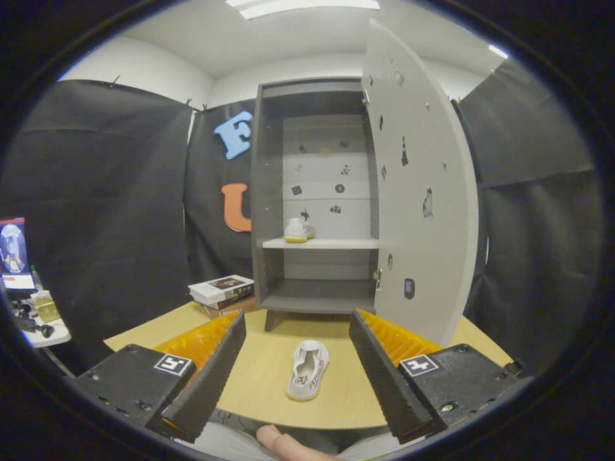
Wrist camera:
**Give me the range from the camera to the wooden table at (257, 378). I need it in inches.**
14.2 inches.

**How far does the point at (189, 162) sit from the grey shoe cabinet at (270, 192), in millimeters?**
816 millimeters.

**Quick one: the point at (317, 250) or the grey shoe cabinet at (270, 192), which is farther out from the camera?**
The point at (317, 250).

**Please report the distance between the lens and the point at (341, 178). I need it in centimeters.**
79.7 centimeters.

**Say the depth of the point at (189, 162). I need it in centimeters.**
109.6 centimeters.

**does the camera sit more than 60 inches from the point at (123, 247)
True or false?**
False.

